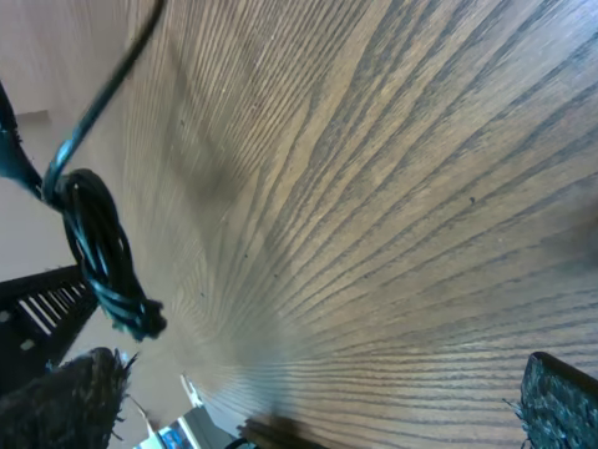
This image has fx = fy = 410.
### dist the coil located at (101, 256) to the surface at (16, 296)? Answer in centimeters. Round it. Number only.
8

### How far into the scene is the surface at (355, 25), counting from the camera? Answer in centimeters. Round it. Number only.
13

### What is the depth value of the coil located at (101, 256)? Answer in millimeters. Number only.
215

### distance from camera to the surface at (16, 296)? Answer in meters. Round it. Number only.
0.25

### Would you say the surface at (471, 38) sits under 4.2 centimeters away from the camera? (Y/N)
N.

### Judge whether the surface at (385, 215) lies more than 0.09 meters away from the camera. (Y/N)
Y.

